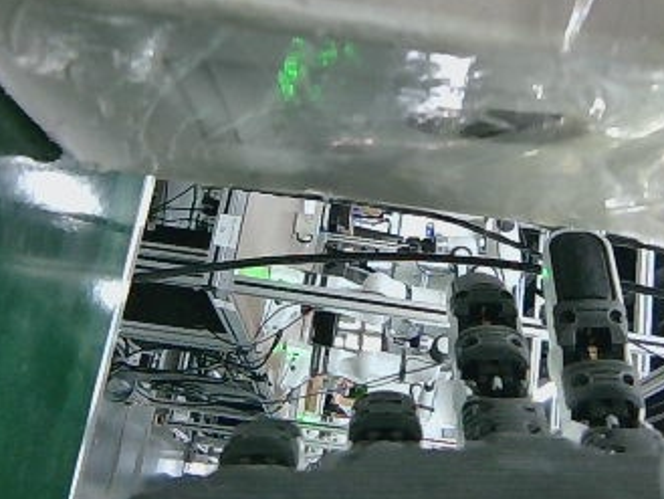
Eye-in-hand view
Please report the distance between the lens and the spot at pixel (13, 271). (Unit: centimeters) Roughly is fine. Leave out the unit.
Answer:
20
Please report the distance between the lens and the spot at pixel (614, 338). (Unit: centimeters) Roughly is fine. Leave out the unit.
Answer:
23
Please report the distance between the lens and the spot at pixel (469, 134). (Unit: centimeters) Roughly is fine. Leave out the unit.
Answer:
17
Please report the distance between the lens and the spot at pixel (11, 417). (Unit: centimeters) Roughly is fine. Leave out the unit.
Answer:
22
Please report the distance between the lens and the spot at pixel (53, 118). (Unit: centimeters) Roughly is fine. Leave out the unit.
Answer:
18
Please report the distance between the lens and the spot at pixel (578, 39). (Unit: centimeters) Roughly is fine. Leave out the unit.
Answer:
13
